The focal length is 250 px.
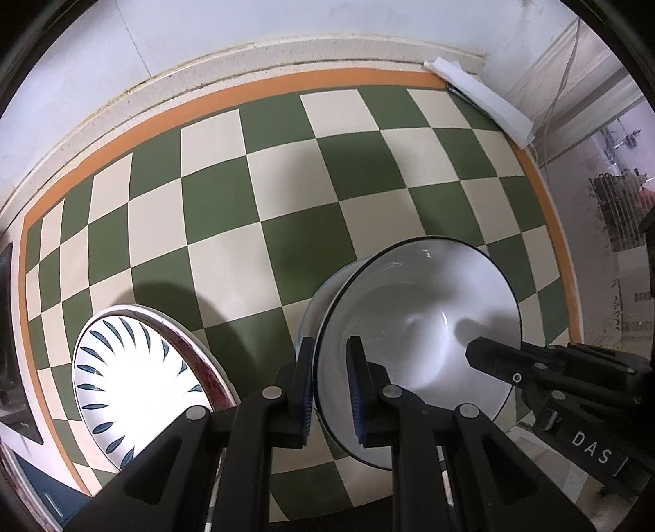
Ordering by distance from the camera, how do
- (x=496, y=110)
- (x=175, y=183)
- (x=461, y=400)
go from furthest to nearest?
(x=496, y=110) → (x=175, y=183) → (x=461, y=400)

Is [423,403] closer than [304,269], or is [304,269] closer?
[423,403]

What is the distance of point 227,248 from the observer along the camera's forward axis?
0.213 meters

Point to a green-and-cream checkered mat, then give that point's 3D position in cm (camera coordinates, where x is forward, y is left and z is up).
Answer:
(287, 196), at (22.4, 4.0, 7.6)

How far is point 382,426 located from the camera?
0.067m

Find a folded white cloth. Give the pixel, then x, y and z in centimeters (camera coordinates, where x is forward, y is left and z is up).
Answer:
(483, 98), at (25.5, -23.4, 27.4)

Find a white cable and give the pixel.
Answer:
[566,72]

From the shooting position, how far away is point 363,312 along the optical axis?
149 mm

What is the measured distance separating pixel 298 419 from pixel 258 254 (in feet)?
0.551

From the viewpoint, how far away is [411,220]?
23.4 cm

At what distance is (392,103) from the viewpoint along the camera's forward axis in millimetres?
256

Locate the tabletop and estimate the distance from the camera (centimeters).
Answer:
[220,142], 22.6 centimeters

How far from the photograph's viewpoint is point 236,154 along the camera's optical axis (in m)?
0.226

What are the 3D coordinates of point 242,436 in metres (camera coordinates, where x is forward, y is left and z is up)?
(0.055, 0.024, -0.043)

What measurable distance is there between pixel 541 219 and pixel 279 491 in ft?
1.552

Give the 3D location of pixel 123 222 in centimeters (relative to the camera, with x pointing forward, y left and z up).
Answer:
(20.3, 22.9, 6.1)

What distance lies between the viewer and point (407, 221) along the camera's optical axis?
23.3 centimetres

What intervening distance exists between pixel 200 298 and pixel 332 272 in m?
0.121

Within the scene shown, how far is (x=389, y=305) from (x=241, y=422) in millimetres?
116

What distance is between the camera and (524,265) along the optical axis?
0.245 m
